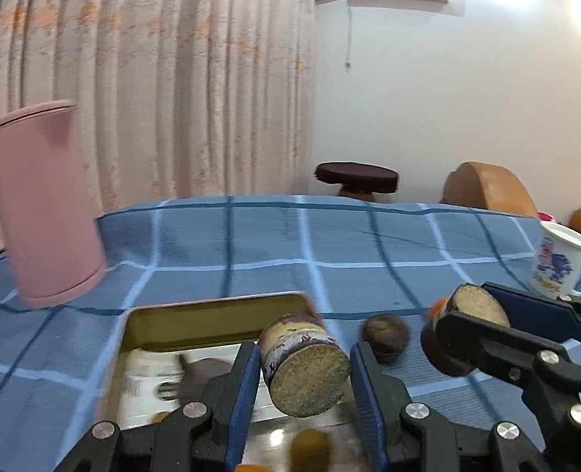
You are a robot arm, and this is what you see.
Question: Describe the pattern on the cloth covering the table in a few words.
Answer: blue plaid with crossing stripes

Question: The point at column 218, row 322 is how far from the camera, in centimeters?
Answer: Looks like 24.3 centimetres.

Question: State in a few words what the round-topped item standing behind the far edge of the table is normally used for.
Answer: sitting on

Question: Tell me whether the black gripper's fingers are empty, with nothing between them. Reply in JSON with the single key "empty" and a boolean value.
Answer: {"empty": false}

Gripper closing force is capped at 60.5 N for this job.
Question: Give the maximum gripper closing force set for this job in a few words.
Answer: 60.5 N

